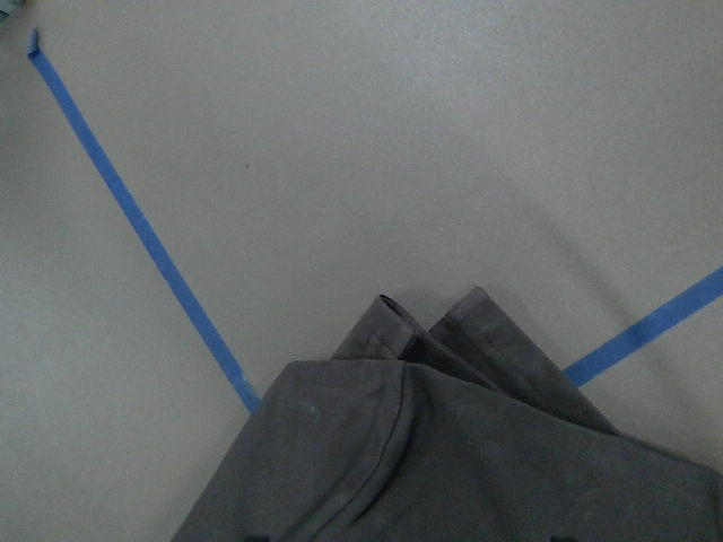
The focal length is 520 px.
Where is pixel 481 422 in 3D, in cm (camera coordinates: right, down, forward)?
(5.5, 7.1, 24.2)

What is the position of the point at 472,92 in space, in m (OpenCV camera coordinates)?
(0.054, -0.087, 0.257)

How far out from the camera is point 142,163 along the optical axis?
1.012 feet

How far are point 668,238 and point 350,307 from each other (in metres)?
0.150

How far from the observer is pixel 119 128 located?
1.029 feet

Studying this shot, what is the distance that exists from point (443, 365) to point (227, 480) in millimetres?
129

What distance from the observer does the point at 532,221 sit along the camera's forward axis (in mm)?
247

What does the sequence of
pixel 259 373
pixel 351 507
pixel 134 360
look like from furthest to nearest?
pixel 134 360 → pixel 259 373 → pixel 351 507

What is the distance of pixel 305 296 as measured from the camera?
27.7 cm

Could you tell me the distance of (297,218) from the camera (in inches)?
11.01

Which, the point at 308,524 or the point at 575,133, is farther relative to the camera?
the point at 308,524

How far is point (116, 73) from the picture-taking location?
31.6 centimetres

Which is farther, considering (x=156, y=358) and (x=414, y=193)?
(x=156, y=358)

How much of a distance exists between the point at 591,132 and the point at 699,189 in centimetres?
5.2

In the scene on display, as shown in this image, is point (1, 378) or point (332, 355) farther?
point (1, 378)

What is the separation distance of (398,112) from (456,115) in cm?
3.0

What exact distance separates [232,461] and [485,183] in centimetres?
19.2

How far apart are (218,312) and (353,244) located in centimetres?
8.6

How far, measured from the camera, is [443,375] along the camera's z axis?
0.814ft

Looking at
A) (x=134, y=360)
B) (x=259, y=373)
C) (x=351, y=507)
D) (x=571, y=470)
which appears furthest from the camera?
(x=134, y=360)

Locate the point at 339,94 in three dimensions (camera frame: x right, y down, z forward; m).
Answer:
(-0.012, -0.093, 0.276)

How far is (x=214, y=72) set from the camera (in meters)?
0.297

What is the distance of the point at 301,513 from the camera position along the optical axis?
0.264 meters
